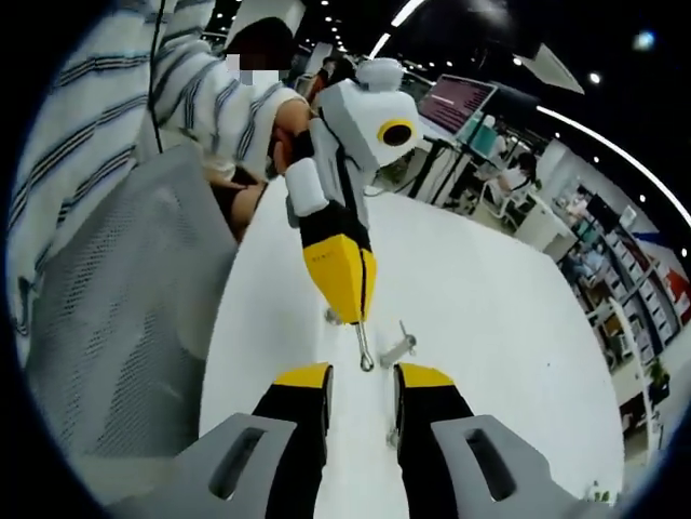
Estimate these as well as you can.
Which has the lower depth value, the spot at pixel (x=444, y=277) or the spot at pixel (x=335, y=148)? the spot at pixel (x=335, y=148)
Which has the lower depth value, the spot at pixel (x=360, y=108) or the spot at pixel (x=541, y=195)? the spot at pixel (x=360, y=108)
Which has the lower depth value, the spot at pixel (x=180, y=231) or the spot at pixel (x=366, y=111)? the spot at pixel (x=366, y=111)
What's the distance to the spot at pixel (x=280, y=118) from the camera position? 6.2 in
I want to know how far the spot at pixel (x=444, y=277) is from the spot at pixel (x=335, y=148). 12.6 in
